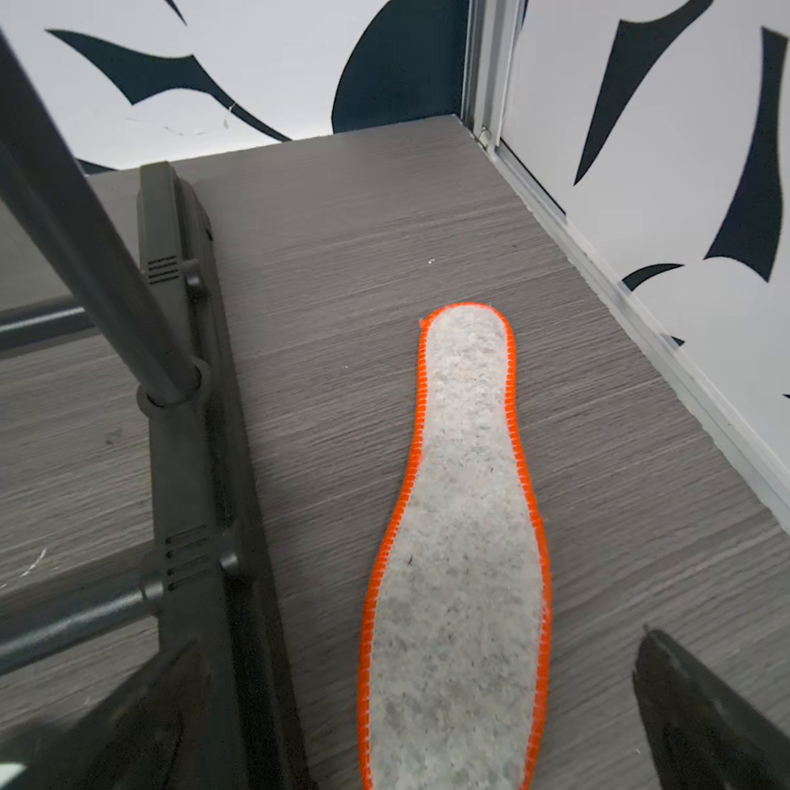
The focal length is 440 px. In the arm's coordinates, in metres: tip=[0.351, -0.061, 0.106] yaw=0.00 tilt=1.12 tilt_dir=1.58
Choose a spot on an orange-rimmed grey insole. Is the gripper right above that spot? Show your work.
Orange-rimmed grey insole: pixel (457, 548)
Spot straight below the gripper: (436, 699)
Offset right in the image ≈ 0.009 m
Offset up in the image ≈ 0.052 m
Image right, in the arm's axes = (cos(yaw), sin(yaw)) = (cos(0.00), sin(0.00)) = (1.000, 0.000)
Image up, in the arm's axes = (-sin(yaw), cos(yaw)) = (0.000, 1.000)
Move = offset right × image right + offset up × image up = 0.009 × (1.000, 0.000) + 0.052 × (0.000, 1.000) = (0.009, 0.052) m
Goal = tip + move = (0.351, -0.061) + (0.009, 0.052) = (0.360, -0.009) m
Length of the move = √(0.009² + 0.052²) = 0.053 m
Lined up (within 0.02 m)? 0.053 ≥ 0.02, so no
